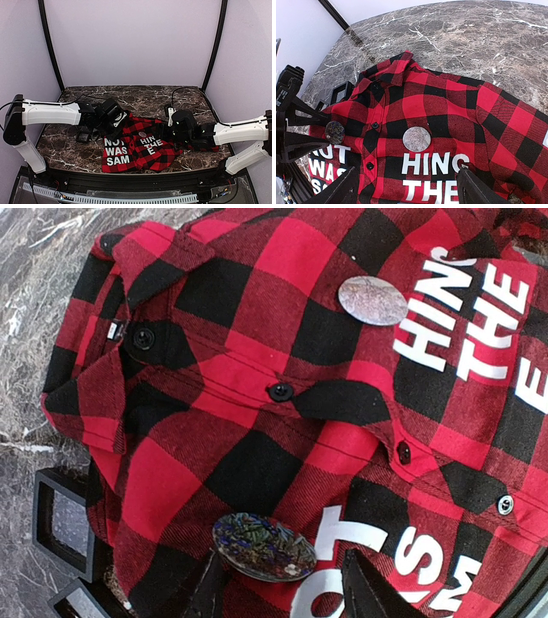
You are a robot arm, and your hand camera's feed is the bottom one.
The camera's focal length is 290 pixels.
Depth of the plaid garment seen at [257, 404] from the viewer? approx. 0.153 metres
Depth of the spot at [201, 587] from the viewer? approx. 0.072 metres
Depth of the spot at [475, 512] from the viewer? approx. 0.133 metres
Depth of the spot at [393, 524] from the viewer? approx. 0.133 metres
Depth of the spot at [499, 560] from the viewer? approx. 0.128 metres
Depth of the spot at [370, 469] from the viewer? approx. 0.145 metres
